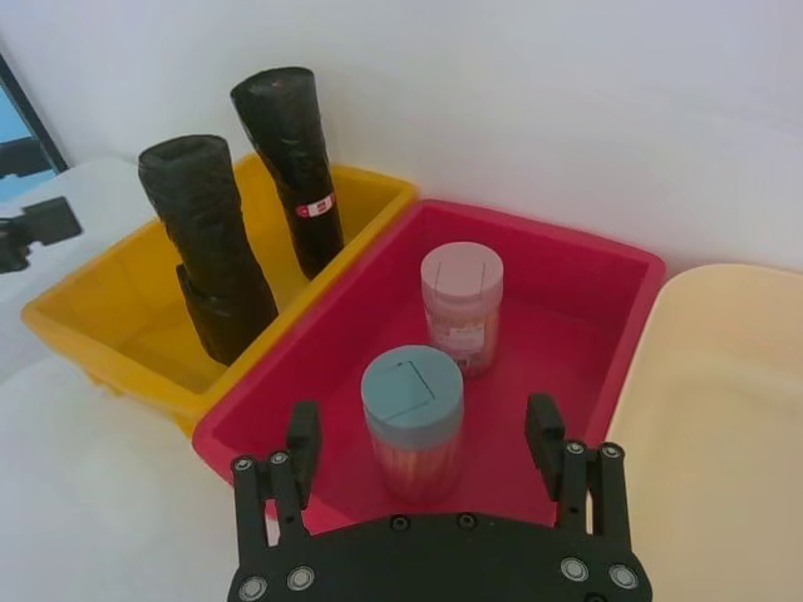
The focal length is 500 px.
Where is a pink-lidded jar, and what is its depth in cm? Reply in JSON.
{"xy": [461, 301], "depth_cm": 28.4}
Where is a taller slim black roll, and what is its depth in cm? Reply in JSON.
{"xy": [287, 163], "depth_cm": 33.9}
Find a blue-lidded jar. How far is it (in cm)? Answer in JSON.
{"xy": [413, 420], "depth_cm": 22.2}
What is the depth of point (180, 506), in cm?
29.4
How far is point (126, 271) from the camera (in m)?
0.370
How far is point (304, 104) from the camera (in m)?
0.321
